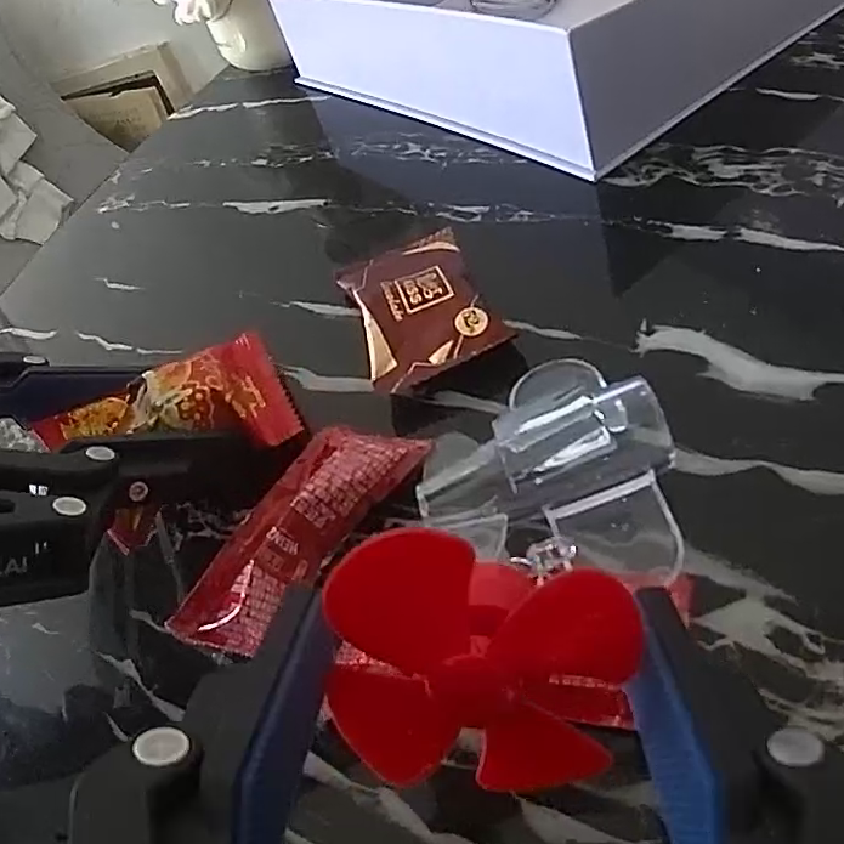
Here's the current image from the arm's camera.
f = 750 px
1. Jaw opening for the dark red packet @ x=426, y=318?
3.5cm
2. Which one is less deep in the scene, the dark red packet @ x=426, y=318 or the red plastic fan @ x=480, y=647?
The red plastic fan
